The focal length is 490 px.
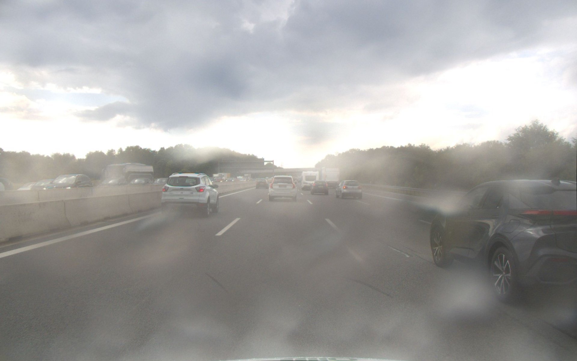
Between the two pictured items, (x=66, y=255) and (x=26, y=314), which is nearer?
(x=26, y=314)

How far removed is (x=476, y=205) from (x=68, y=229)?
1213 cm

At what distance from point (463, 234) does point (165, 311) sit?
4703 millimetres

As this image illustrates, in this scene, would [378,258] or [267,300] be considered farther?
[378,258]

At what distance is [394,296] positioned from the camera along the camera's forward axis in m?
6.50

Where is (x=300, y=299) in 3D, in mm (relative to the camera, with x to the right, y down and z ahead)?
(97, 1509, 6285)

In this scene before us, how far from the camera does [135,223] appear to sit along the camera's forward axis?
54.9 ft

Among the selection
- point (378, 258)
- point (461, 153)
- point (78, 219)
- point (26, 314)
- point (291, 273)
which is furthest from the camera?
point (461, 153)

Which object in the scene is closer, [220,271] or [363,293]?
[363,293]

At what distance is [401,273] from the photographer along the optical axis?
7999 millimetres

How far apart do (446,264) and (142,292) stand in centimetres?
536

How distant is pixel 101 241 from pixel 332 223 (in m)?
8.25

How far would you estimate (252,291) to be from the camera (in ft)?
21.8

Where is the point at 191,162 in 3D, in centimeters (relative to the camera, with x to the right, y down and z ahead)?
(-360, -51, 1712)

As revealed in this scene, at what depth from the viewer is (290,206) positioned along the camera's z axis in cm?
2739

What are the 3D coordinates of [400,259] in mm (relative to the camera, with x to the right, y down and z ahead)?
(2111, 1532, 9575)

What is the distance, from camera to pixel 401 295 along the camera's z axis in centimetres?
660

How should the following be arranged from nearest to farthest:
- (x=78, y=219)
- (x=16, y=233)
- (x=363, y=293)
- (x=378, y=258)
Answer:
(x=363, y=293)
(x=378, y=258)
(x=16, y=233)
(x=78, y=219)

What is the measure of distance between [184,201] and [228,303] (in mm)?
11284

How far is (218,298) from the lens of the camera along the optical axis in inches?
244

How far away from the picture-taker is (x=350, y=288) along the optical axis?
22.7 ft

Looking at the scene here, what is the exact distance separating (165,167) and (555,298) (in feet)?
45.9

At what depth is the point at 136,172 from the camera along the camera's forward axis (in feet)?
54.5
